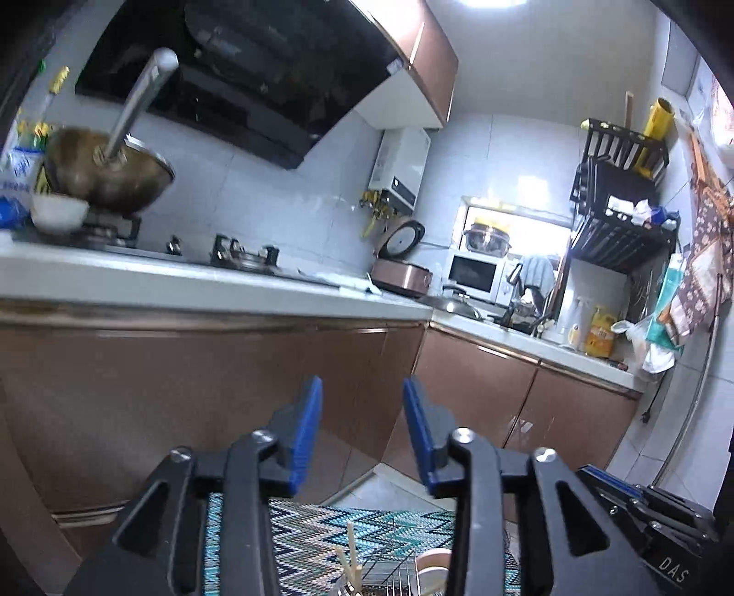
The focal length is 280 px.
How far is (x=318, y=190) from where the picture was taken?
1158 millimetres

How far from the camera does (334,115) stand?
0.812 meters

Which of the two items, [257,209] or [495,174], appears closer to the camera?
[257,209]

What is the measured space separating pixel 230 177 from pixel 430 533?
1.111m

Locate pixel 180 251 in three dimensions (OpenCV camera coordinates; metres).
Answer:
(-0.315, -0.100, 0.406)

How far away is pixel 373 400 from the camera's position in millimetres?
856

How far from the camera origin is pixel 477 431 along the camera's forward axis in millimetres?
910

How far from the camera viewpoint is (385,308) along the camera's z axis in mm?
725

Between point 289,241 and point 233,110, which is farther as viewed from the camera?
point 289,241

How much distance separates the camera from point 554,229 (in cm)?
131.0

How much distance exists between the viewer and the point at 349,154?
4.055 ft

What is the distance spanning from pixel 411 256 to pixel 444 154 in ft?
2.406

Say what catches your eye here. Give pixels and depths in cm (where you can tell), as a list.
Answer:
- L-shaped counter (220, 284): 33.8 cm
- chopsticks (353, 544)

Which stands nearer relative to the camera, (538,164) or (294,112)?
(294,112)

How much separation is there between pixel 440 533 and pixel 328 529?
0.199 m

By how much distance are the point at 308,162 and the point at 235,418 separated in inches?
40.74

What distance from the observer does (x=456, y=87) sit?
1294 mm

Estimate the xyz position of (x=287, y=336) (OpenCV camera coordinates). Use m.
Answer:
(-0.132, 0.048, 0.478)
